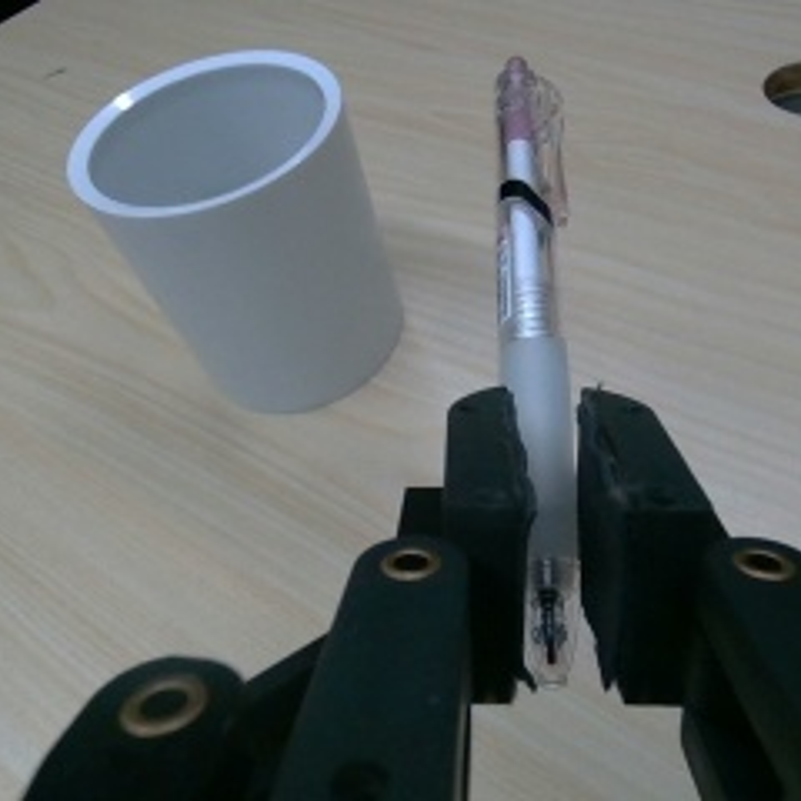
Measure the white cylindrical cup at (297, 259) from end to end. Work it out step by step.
Real size ≈ 12.4 cm
Edge pixels: (161, 75), (379, 370)
Size in the image = √((379 - 161)² + (370 - 75)²) = 367 px
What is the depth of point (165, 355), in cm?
29.8
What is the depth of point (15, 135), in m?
0.43
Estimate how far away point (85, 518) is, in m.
0.25
